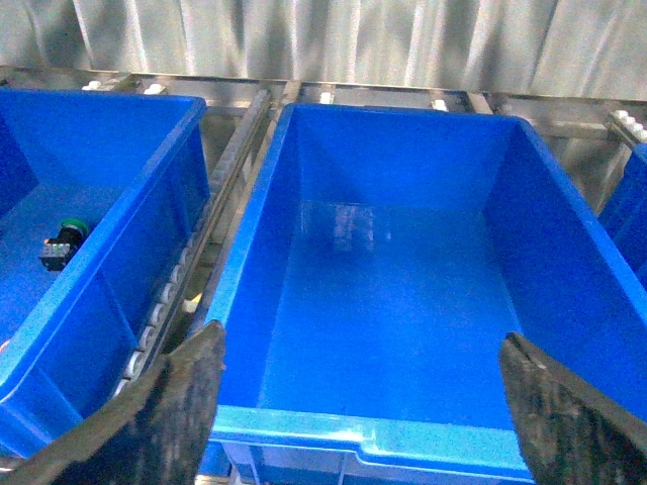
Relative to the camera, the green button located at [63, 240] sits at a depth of 0.559 m.
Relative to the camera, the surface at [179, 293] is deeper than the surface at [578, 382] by 0.454 m.
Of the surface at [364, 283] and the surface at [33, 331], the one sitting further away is the surface at [364, 283].
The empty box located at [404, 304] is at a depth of 0.546 m.
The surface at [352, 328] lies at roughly 0.513 m from the camera.
